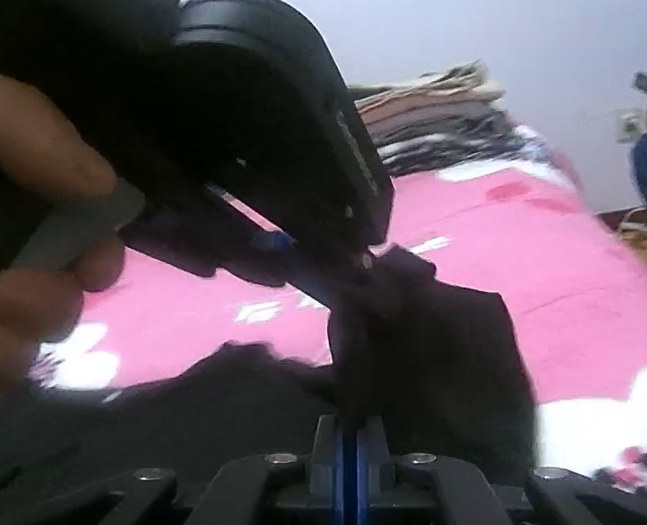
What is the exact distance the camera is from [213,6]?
0.116 m

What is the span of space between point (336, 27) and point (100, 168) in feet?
5.012

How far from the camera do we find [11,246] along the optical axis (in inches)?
4.71

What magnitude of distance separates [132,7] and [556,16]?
1547 mm

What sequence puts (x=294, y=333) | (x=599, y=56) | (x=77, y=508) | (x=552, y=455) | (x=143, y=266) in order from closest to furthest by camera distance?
(x=77, y=508), (x=552, y=455), (x=294, y=333), (x=143, y=266), (x=599, y=56)

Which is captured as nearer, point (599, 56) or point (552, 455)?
point (552, 455)

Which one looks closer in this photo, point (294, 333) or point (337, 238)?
point (337, 238)

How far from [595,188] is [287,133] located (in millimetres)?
1632

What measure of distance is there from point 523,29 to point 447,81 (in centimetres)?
89.8

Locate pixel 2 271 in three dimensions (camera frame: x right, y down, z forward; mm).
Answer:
(-70, 1, 119)

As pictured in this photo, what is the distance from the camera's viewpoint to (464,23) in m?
1.456

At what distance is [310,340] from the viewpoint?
1.299ft

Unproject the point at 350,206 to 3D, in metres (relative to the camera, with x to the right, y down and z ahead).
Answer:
(0.007, -0.014, 0.150)

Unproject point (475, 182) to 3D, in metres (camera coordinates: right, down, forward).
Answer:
(0.160, -0.086, 0.623)

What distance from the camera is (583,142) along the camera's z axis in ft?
4.969

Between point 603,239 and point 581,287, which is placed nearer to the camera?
point 581,287

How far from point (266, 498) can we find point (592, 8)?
1615 mm

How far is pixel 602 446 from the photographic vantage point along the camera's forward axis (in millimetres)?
226

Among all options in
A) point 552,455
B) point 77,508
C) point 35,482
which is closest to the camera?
point 77,508

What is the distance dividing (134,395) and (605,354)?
289 mm

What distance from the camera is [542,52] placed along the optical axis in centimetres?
144.3

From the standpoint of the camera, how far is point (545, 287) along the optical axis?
366 millimetres

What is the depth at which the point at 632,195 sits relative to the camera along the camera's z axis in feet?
5.098
